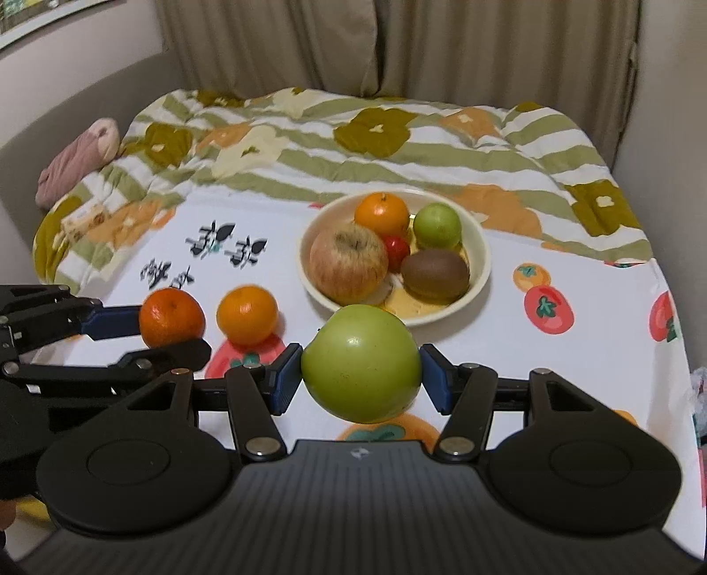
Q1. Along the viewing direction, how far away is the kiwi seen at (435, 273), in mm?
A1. 295

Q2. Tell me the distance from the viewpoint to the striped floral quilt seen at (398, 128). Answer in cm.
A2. 90.0

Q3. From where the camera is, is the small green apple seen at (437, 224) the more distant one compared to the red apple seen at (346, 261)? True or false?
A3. True

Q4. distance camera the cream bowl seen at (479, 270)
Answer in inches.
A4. 12.2

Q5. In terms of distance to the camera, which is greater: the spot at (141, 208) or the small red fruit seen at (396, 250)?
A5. spot at (141, 208)

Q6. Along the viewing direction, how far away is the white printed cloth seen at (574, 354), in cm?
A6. 26.1

